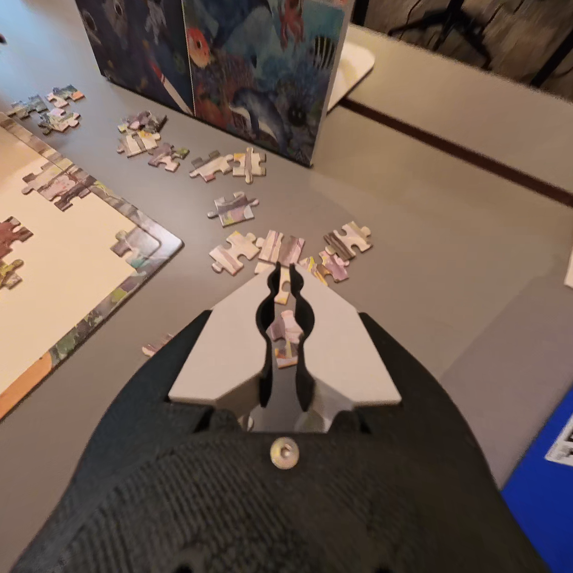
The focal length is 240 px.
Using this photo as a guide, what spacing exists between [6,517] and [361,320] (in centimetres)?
23.5

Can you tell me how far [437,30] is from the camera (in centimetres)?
166.4

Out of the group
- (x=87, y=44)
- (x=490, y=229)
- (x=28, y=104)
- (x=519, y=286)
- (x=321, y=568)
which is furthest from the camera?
(x=87, y=44)

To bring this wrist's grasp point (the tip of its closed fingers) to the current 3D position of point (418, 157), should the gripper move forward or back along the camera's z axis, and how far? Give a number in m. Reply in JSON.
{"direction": "forward", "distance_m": 0.110}

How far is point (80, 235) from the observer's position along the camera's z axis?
0.719 feet

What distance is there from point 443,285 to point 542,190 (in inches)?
6.55

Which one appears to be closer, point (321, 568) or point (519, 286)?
point (321, 568)

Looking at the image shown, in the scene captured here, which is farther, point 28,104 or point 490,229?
point 28,104

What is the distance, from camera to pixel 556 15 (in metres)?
1.836

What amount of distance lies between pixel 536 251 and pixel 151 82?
437 millimetres

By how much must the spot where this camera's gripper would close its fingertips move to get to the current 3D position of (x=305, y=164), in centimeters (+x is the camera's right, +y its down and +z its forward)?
(2.0, -11.4, 10.1)

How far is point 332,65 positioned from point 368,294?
0.601 ft

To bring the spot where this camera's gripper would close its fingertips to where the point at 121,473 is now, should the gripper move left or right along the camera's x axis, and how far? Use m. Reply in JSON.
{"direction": "left", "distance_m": 0.034}

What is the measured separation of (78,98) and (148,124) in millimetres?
109

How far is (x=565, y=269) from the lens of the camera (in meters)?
0.212

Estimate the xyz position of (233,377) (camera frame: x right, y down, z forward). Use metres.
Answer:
(-0.015, 0.026, 0.069)

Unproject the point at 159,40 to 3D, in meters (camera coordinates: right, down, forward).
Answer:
(-0.128, -0.248, 0.243)

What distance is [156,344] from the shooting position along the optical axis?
0.598 ft

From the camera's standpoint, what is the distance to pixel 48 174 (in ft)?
0.804

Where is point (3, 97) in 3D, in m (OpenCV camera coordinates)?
(-0.344, -0.230, 0.292)

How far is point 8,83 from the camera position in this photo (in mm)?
303

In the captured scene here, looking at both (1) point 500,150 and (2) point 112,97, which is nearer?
(1) point 500,150

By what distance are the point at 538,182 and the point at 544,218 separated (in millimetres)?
47

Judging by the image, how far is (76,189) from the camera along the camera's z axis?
0.239 meters

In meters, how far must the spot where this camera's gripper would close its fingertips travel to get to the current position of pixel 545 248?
0.247

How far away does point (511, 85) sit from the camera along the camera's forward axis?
313mm

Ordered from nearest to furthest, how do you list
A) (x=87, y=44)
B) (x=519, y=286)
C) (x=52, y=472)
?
1. (x=52, y=472)
2. (x=519, y=286)
3. (x=87, y=44)
